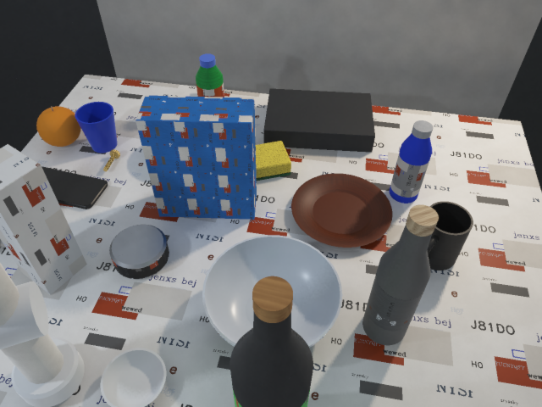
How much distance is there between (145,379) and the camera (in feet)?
1.988

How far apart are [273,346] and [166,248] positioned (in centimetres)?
38.3

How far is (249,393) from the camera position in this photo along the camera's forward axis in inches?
16.05

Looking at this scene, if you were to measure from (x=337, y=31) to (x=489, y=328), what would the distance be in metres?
0.719

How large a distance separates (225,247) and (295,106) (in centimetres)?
34.9

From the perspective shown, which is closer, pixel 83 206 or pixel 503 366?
pixel 503 366

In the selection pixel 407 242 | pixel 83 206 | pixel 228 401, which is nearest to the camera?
pixel 407 242

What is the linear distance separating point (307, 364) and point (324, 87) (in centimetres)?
89.1

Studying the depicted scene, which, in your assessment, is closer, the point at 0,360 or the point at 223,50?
the point at 0,360

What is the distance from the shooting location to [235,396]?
447 millimetres

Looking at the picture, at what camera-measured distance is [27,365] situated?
0.535 meters

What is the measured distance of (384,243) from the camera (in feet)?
2.507

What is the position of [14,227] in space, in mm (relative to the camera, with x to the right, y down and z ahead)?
(-318, 30, 590)

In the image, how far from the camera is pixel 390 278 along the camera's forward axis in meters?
0.547

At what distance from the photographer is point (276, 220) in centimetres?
79.6

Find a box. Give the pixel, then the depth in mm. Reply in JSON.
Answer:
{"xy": [200, 155], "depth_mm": 698}

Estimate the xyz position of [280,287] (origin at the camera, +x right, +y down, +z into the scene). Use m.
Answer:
(0.007, 0.062, 0.352)

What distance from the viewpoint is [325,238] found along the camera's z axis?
75.4 centimetres

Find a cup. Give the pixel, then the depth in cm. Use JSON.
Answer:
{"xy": [99, 131], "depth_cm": 86.6}
